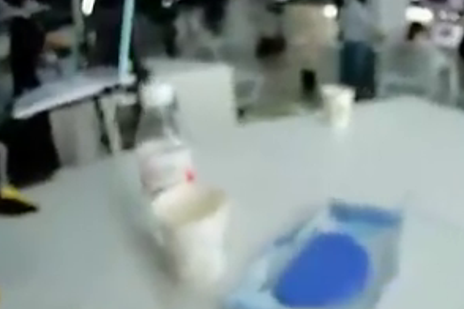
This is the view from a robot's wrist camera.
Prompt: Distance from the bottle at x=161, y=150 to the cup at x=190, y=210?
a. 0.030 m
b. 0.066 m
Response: b

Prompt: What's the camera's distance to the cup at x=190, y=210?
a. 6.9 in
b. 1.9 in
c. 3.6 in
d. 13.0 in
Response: d

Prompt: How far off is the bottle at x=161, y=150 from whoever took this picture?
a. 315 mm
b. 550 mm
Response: a

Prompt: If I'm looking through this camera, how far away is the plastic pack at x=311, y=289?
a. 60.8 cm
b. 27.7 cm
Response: b

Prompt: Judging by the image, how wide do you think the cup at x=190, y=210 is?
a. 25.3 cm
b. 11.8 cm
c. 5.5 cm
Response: c

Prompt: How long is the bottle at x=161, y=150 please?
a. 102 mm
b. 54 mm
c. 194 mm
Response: a

